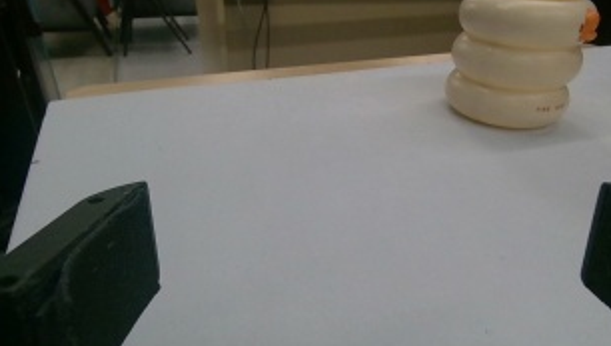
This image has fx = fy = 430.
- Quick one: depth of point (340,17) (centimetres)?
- The range from the camera to point (340,17) is 160.5 centimetres.
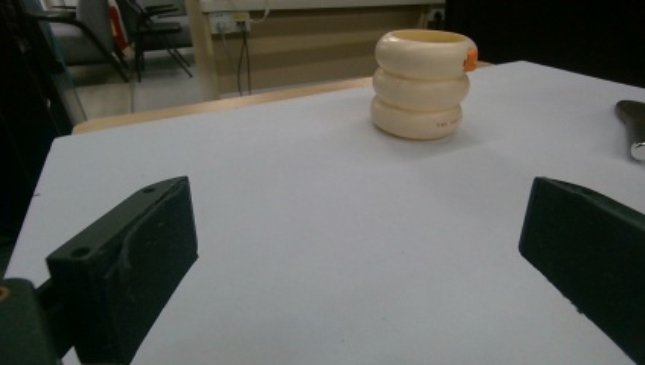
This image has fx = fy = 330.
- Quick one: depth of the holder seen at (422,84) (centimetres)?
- The range from the camera to the holder seen at (422,84) is 32.6 centimetres.
